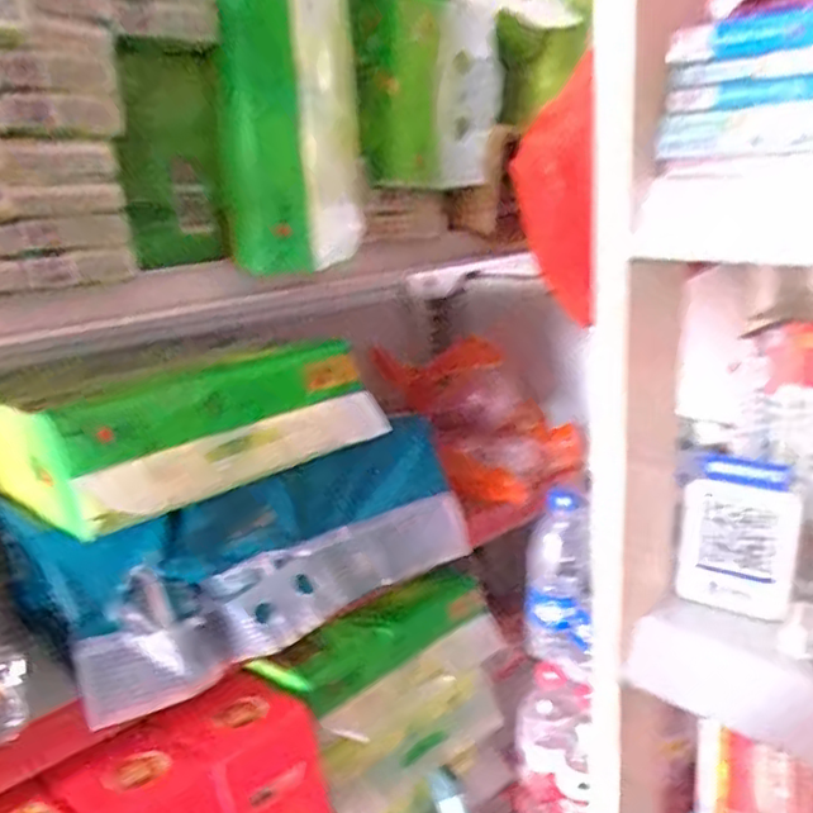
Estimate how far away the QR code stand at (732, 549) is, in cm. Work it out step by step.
Endpoints: (740, 458), (740, 616)
Real size ≈ 13.5 cm
Apparent size = 616 - 458 = 158 px
Focal length ≈ 810 px
Depth = focal length * real size / apparent size = 810 * 13.5 / 158 = 69.2 cm
